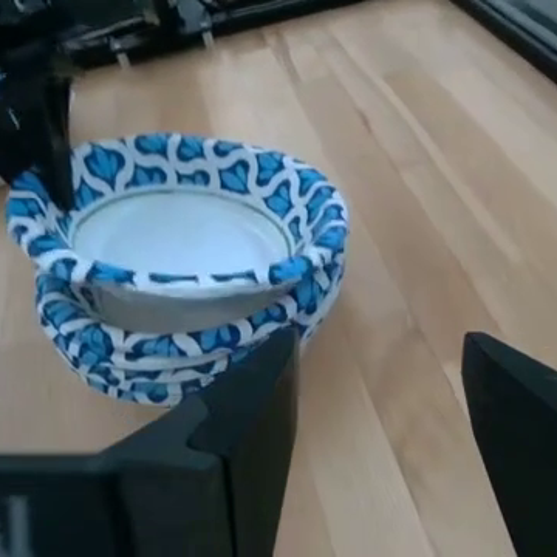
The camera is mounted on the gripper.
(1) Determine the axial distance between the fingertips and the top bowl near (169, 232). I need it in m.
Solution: 0.210
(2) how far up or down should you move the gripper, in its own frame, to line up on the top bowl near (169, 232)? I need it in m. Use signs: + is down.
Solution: 0.028
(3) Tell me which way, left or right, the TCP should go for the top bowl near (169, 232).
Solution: left
